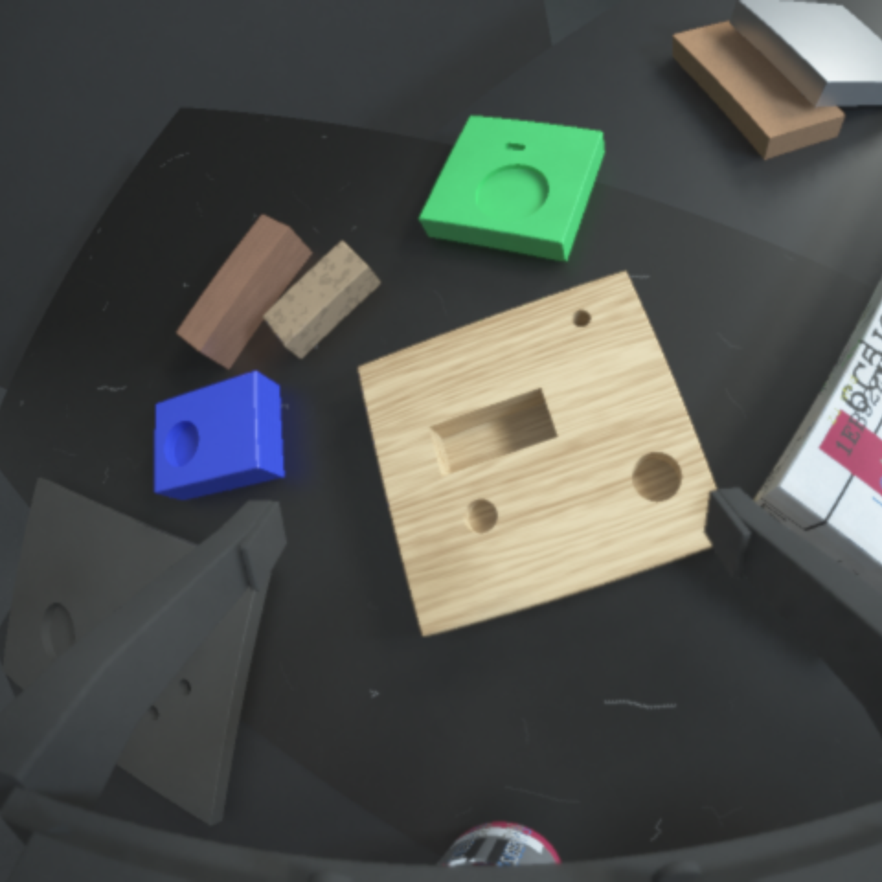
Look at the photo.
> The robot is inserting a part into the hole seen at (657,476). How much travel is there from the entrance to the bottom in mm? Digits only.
12
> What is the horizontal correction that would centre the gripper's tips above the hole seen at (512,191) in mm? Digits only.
154
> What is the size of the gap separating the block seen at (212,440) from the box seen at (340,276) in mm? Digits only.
17
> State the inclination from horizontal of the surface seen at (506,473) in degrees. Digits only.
0
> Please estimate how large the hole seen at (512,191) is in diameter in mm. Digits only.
34
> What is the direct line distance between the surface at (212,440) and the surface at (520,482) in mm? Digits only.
140
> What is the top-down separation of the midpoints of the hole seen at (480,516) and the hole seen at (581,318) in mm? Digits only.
84
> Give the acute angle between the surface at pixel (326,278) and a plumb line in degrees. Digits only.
90
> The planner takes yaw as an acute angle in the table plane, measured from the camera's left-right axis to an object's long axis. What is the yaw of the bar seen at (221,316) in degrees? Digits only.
54
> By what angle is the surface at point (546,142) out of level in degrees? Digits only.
0
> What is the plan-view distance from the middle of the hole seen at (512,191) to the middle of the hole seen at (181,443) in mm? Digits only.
190
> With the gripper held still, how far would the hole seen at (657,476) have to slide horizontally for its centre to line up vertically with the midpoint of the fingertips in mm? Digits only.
49
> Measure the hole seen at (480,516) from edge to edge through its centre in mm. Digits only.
12
